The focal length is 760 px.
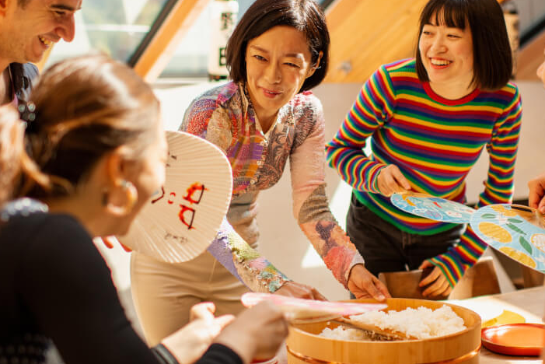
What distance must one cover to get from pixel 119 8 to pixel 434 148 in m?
1.84

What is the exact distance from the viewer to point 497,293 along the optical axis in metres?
2.56

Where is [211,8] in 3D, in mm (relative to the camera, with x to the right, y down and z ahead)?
(-280, -804, 3527)

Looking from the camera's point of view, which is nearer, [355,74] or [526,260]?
[526,260]

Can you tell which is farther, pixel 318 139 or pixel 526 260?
pixel 318 139

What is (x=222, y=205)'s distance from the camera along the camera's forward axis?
5.27 ft

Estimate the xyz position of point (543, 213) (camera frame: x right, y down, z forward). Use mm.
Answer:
(664, 77, 1856)

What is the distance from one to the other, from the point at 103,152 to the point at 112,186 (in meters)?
0.05

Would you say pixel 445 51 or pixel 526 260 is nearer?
pixel 526 260

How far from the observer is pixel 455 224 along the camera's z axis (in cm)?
268

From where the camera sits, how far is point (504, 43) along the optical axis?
240 centimetres

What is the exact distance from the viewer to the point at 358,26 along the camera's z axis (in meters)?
3.91

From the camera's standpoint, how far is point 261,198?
156 inches

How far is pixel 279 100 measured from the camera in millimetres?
2125

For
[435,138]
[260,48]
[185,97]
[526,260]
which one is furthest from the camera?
[185,97]

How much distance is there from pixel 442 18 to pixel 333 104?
177cm

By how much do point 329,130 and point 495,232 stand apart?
245 centimetres

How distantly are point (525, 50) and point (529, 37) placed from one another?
0.46ft

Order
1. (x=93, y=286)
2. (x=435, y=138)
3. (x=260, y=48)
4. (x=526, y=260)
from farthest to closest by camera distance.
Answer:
1. (x=435, y=138)
2. (x=260, y=48)
3. (x=526, y=260)
4. (x=93, y=286)

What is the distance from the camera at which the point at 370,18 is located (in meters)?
3.87

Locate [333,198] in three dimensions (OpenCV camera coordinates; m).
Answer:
(0.34, 0.09, 4.25)

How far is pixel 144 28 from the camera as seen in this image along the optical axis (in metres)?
3.78

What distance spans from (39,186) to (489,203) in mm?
1860
